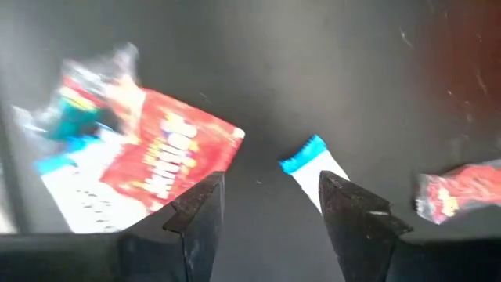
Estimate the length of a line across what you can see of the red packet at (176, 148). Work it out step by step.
Physical span ≈ 7.5 cm
Edge pixels: (147, 208), (196, 109)
Apparent span = √((196 - 147)² + (208 - 109)²) = 110 px
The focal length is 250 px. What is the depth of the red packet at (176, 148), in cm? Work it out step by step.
Distance from the camera = focal length · physical span / apparent span = 250 · 7.5 / 110 = 17.0 cm
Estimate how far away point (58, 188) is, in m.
0.181
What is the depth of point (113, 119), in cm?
17.4
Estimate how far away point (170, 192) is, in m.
0.171
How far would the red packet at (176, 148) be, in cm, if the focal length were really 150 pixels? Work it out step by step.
Distance from the camera = focal length · physical span / apparent span = 150 · 7.5 / 110 = 10.2 cm
